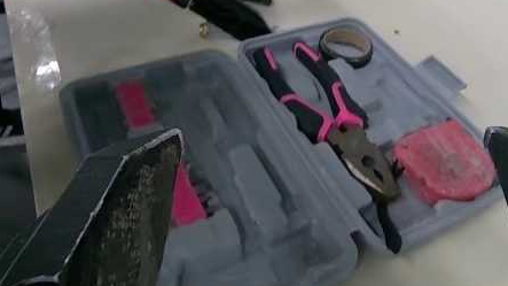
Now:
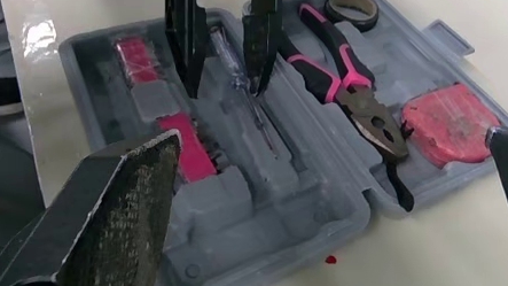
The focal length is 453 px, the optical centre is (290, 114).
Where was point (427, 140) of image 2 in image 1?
[417, 179]
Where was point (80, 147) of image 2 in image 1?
hidden
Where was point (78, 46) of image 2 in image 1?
[79, 91]
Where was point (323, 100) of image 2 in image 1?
[315, 140]
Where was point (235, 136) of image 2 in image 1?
[227, 177]
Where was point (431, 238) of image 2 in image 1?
[421, 279]
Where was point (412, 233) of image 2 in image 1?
[401, 275]
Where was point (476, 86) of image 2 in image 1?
[468, 123]
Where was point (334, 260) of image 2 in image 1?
out of view
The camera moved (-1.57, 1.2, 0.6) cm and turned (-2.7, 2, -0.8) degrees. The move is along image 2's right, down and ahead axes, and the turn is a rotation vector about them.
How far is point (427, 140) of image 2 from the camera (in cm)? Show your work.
Match in image 1: (417, 179)
Lens distortion: small
Without the rotation = (417, 179) rotated by (2.7, -2, 0.8) degrees = (399, 158)
Parallax in x = 399 - 427 = -28 px
Pixels from centre = 399 - 290 = 109 px
Depth = (focal length · move right - pixels from centre · move ahead) / parallax = (453 · (-1.57) - 109 · 0.6) / (-28) = (-711.21 - 65.4) / (-28) = -776.61 / (-28) = 27.7 cm
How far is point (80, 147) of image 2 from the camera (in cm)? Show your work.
Match in image 1: hidden, so can't triangulate
Depth ≈ 26.0 cm
